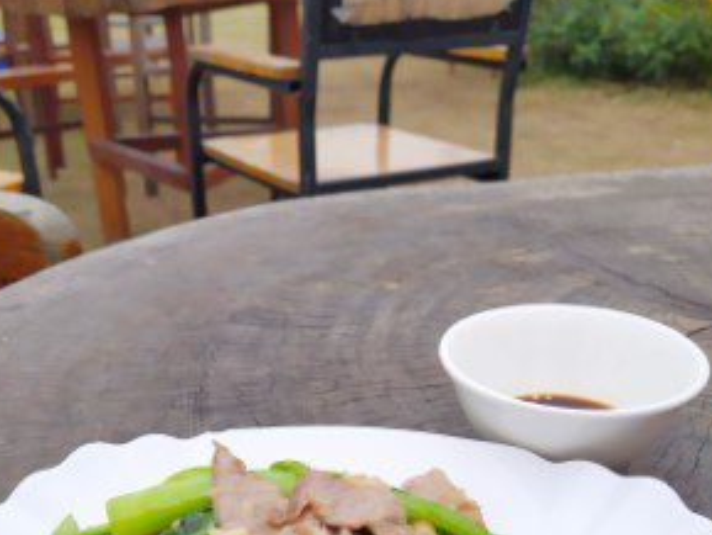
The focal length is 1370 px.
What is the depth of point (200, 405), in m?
0.51
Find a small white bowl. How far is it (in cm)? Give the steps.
Location: (572, 371)
Opposite edges: (444, 366), (703, 388)
Size in pixels = √((703 - 444)² + (388 - 366)²) = 260 px
True size ≈ 9.0 cm
Depth = focal length × true size / size in pixels = 1370 × 9.0 / 260 = 47.4 cm
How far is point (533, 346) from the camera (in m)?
0.49
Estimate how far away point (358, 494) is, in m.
0.38
